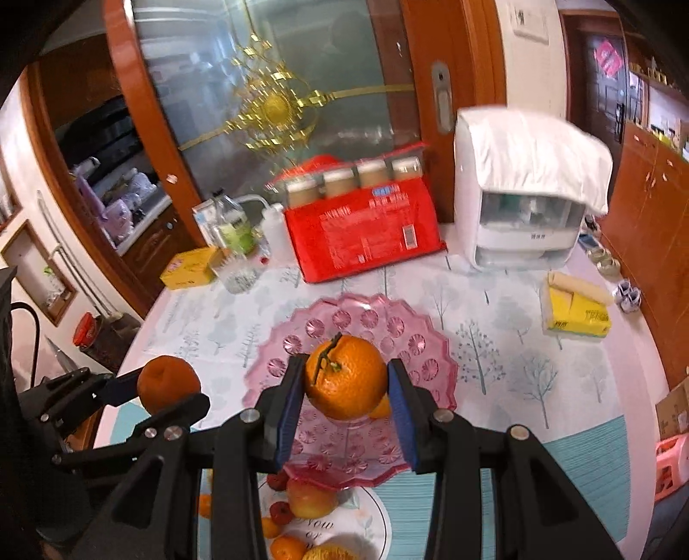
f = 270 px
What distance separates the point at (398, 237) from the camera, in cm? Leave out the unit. 47.4
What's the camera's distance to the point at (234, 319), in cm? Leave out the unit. 50.8
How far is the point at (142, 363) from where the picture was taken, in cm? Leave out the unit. 47.3
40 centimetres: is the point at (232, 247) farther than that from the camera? yes
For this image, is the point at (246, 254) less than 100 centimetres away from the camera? yes
